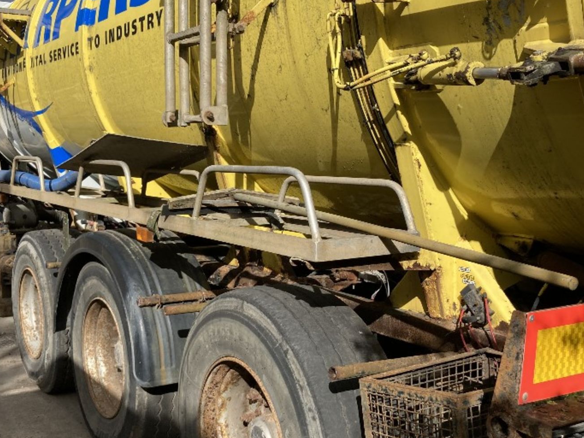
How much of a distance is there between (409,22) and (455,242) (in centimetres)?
78

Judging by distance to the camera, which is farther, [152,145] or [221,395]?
[152,145]

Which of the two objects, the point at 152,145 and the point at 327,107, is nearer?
the point at 327,107

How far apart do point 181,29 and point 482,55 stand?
1408 mm

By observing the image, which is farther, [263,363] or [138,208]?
[138,208]

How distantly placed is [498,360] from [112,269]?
216cm

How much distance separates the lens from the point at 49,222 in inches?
268

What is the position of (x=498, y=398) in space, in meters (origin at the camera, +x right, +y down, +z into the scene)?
(0.51, 0.45, 1.80)

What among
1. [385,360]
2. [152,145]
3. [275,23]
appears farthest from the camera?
[152,145]

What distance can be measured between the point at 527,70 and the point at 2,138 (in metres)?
5.77

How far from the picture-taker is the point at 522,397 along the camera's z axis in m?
1.77

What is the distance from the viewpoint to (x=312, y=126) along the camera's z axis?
2.85m

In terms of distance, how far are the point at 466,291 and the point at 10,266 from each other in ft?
17.4

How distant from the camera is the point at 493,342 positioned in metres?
2.27

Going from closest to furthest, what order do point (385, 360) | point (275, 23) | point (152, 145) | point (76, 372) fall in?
point (385, 360), point (275, 23), point (152, 145), point (76, 372)

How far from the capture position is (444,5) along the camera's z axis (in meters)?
2.14

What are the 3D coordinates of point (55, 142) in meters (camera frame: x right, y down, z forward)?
(-1.84, -0.60, 5.38)

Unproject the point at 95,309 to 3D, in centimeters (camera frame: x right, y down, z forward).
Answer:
(-118, 54, 415)

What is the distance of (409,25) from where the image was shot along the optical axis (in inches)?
89.4

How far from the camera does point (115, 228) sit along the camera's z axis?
17.2 ft

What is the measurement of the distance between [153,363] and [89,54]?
203 centimetres

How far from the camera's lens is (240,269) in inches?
142

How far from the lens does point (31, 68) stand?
5291 millimetres
